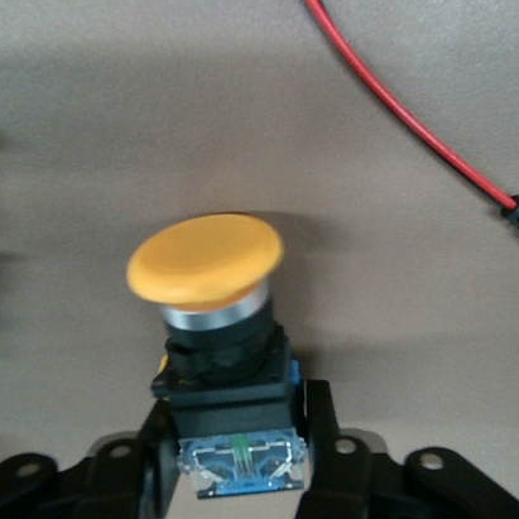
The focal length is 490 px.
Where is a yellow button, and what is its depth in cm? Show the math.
Position in the image: (205, 262)
Opposite edges: (131, 287), (280, 238)
Size in the image = √((280 - 131)² + (287 - 238)²) = 157 px
True size ≈ 3.9 cm
Distance from the camera = focal length × true size / size in the image = 490 × 3.9 / 157 = 12.2 cm
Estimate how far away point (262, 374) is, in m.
0.129
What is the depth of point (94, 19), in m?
0.124
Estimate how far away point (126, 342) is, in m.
0.158
